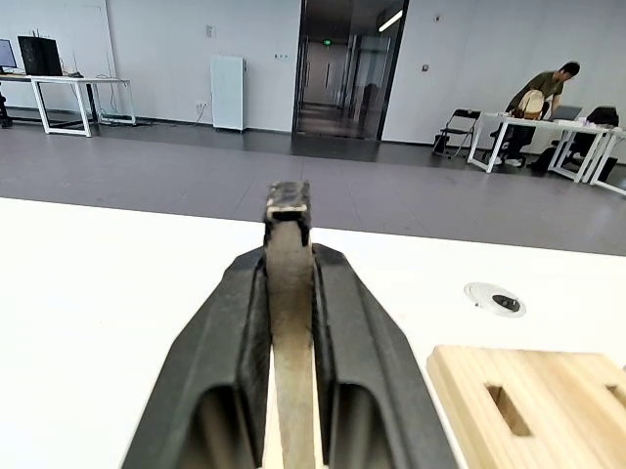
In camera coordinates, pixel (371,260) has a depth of 37.9 centimeters.
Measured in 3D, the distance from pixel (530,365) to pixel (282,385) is 21.3 centimeters.
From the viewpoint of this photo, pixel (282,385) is 9.2 centimeters away.
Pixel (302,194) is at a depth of 7.9 centimeters.
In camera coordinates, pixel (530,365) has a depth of 21.4 centimeters.
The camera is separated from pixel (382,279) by 34.5 centimeters.
